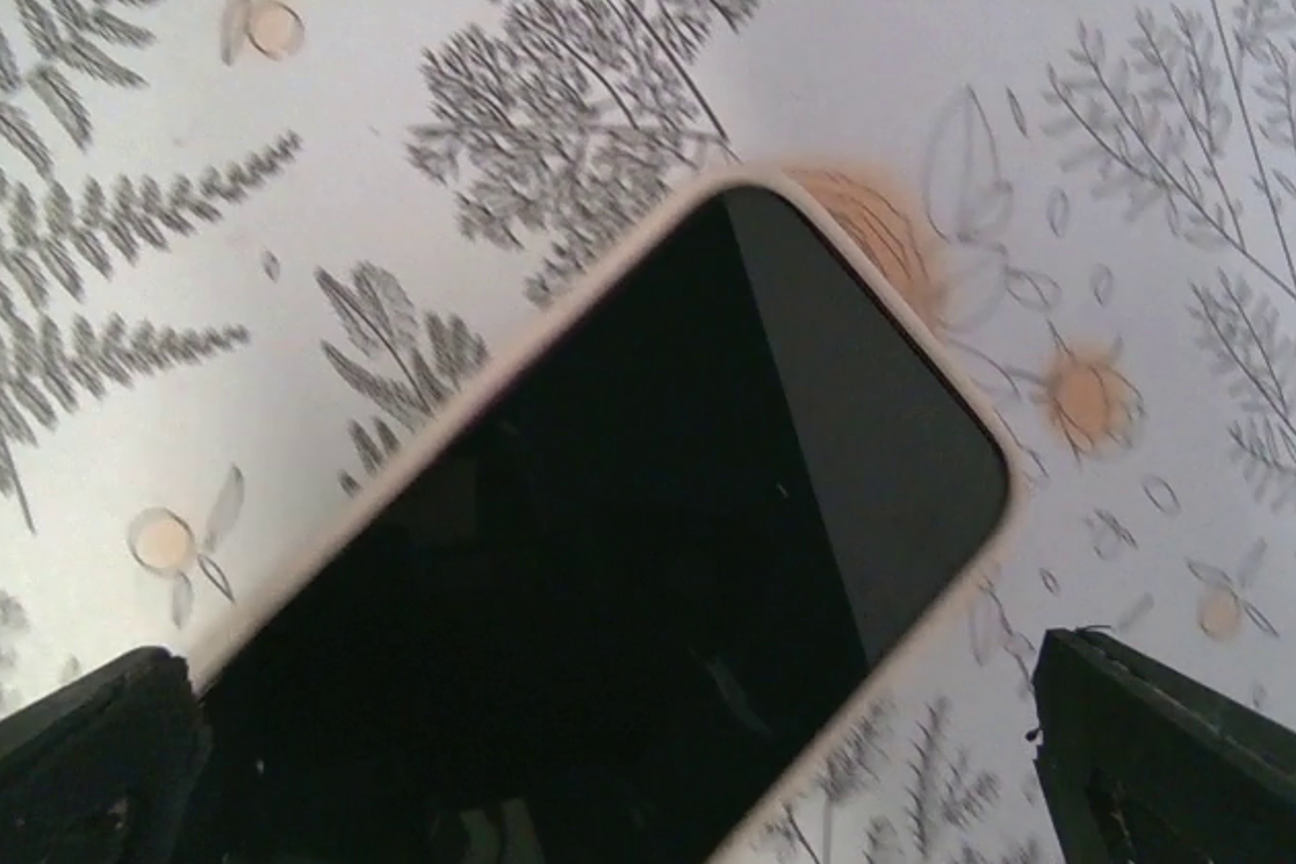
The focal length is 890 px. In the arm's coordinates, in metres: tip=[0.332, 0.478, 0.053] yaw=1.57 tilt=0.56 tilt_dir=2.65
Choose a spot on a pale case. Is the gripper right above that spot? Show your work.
Pale case: at (1019, 490)
Spot straight below the gripper: (571, 635)
Gap right in the picture ≈ 0.070 m
Gap up in the picture ≈ 0.018 m
Picture right, in the arm's axes = (cos(yaw), sin(yaw)) = (cos(1.57), sin(1.57)) = (0.001, 1.000)
Picture up, in the arm's axes = (-sin(yaw), cos(yaw)) = (-1.000, 0.001)
Move = gap right · picture right + gap up · picture up = 0.070 · (0.001, 1.000) + 0.018 · (-1.000, 0.001) = (-0.018, 0.070) m
New position = tip + move = (0.332, 0.478) + (-0.018, 0.070) = (0.314, 0.548) m
Length of the move = √((-0.018)² + 0.070²) = 0.072 m
Lined up (within 0.02 m)? 0.072 ≥ 0.02, so no
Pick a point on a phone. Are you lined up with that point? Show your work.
Phone: at (636, 558)
Spot straight below the gripper: (571, 635)
Gap right in the picture ≈ 0.009 m
Gap up in the picture ≈ 0.010 m
Picture right, in the arm's axes = (cos(yaw), sin(yaw)) = (cos(1.57), sin(1.57)) = (0.001, 1.000)
Picture up, in the arm's axes = (-sin(yaw), cos(yaw)) = (-1.000, 0.001)
Move = gap right · picture right + gap up · picture up = 0.009 · (0.001, 1.000) + 0.010 · (-1.000, 0.001) = (-0.010, 0.009) m
New position = tip + move = (0.332, 0.478) + (-0.010, 0.009) = (0.322, 0.487) m
Length of the move = √((-0.010)² + 0.009²) = 0.013 m
Lined up (within 0.02 m)? 0.013 < 0.02, so yes
